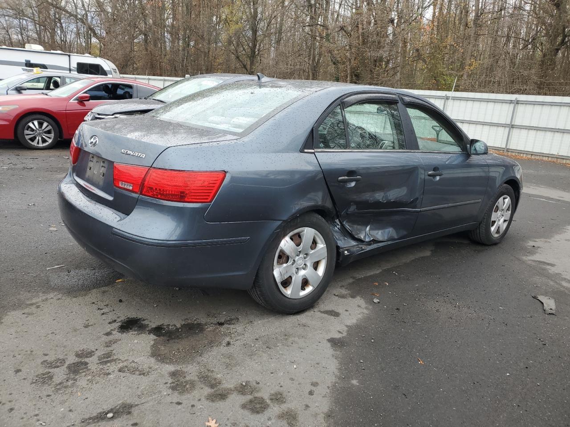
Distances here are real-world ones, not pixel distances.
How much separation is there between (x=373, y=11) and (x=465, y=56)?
4.75m

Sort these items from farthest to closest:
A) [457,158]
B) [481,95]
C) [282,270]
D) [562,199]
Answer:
1. [481,95]
2. [562,199]
3. [457,158]
4. [282,270]

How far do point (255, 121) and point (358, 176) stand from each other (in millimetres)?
858

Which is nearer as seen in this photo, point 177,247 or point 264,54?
point 177,247

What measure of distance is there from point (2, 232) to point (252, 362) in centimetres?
324

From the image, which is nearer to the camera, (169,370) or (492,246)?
(169,370)

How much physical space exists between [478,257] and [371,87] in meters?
2.23

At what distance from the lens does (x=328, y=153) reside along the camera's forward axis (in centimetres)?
337

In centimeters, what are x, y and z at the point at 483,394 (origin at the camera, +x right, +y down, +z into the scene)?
(109, 99, 265)

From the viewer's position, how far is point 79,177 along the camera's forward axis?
11.1ft

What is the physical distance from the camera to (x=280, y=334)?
312 cm

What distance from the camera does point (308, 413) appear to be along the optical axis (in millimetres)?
2381

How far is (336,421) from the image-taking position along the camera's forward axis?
2.34 m

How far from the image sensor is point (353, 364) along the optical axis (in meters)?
2.84

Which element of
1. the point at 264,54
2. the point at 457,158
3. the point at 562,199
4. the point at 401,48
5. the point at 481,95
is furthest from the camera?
the point at 264,54

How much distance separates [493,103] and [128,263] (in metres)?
15.5

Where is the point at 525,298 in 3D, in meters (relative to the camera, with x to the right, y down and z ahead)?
(1.99, 0.71, 4.01)

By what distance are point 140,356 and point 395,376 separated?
1450 millimetres

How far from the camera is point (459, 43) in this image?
2170 cm

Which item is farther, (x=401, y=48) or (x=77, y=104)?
(x=401, y=48)

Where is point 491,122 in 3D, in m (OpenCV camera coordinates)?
(6.74, -2.96, 15.80)

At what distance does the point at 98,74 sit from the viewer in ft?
55.3

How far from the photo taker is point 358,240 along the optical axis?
3744mm
